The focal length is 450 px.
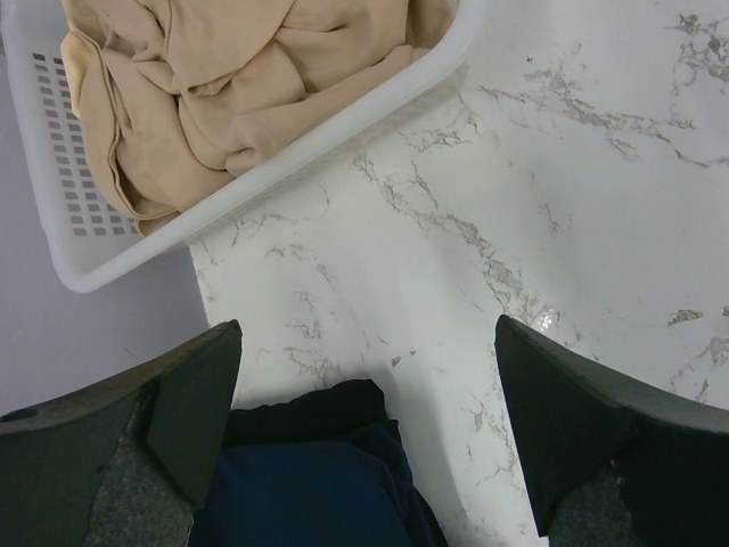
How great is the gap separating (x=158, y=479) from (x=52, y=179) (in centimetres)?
34.2

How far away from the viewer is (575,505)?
9.2cm

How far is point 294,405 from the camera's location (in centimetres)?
32.5

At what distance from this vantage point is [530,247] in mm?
270

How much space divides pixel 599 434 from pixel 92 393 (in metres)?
0.10

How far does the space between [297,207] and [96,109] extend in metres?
0.18

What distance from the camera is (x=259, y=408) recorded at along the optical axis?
349mm

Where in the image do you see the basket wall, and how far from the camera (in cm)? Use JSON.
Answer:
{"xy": [303, 149], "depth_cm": 21.8}

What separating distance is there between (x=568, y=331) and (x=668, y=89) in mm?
140

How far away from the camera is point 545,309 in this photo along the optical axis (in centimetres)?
26.6

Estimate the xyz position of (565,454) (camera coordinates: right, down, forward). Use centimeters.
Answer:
(4.3, 3.9, 9.7)

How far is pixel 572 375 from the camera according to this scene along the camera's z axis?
0.10 metres

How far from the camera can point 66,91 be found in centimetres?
37.0

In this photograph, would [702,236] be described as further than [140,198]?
No

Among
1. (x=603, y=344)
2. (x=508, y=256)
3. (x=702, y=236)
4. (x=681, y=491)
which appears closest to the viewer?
(x=681, y=491)

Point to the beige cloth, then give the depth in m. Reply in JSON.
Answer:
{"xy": [228, 80], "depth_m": 0.290}

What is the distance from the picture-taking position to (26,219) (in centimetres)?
35.3

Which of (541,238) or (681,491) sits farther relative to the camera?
(541,238)

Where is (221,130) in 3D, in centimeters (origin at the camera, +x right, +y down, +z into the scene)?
(-9.4, -9.1, 28.0)
